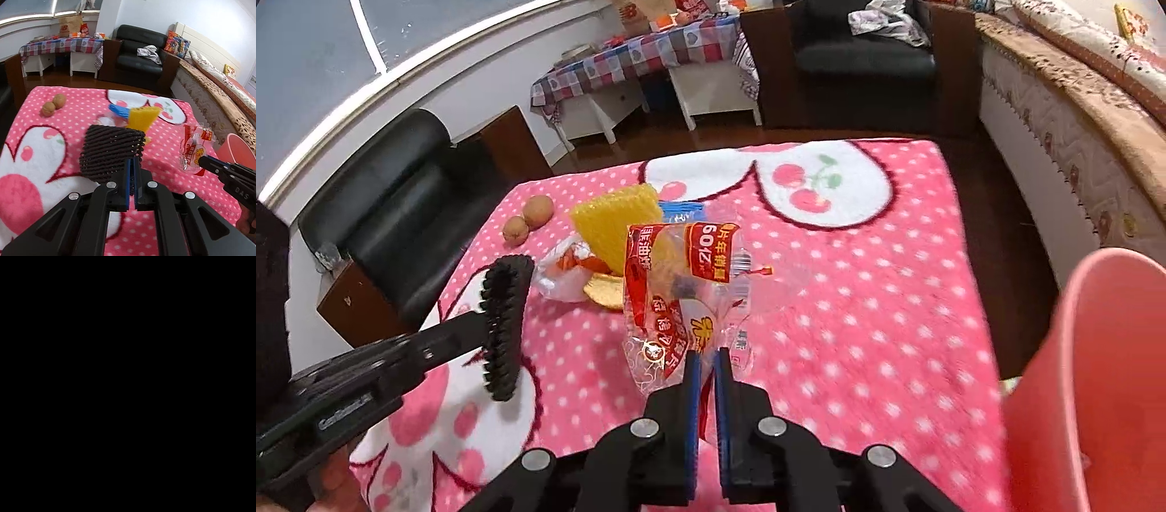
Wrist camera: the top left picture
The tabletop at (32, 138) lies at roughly 18.7 cm from the camera.
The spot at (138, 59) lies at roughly 124.9 cm from the camera.
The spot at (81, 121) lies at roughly 24.8 cm from the camera.
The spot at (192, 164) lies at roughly 16.9 cm from the camera.
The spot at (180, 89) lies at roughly 121.8 cm from the camera.
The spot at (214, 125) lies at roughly 68.2 cm from the camera.
